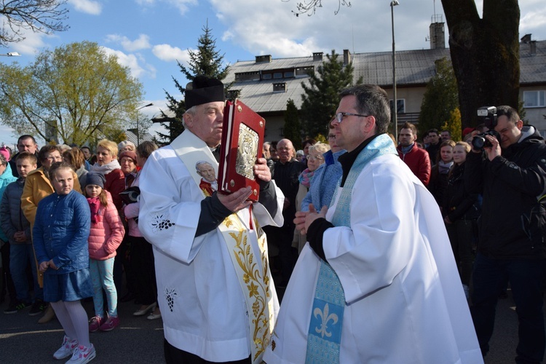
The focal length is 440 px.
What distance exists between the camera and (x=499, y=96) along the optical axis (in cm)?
683

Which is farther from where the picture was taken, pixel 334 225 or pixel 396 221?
pixel 334 225

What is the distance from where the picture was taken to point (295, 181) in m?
6.81

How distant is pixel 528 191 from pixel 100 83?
3766 centimetres

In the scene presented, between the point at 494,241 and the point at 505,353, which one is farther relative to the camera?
the point at 505,353

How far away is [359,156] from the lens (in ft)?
6.91

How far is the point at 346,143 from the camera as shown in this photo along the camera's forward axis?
2.24m

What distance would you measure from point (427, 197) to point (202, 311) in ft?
4.19

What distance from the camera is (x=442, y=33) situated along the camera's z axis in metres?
39.8

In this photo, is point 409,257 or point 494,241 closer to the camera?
point 409,257

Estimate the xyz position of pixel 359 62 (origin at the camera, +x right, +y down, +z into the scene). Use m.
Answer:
(7.83, -10.78, 39.34)

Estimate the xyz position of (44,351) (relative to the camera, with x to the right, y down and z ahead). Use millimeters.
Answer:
(-2349, 1744, 4484)

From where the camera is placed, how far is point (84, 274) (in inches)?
167

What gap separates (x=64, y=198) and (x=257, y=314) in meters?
2.84

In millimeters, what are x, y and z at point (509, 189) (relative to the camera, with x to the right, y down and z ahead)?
(1887, 61, 3480)

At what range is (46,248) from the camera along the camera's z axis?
429 centimetres

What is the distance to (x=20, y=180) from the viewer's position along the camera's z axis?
19.2 feet

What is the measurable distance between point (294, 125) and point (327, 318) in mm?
30305

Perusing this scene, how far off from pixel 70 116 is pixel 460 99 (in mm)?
35500

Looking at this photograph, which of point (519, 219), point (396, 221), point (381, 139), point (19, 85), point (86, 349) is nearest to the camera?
point (396, 221)

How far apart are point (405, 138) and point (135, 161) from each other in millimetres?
4119

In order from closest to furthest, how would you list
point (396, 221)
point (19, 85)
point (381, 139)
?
1. point (396, 221)
2. point (381, 139)
3. point (19, 85)

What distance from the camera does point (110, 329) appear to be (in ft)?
16.5
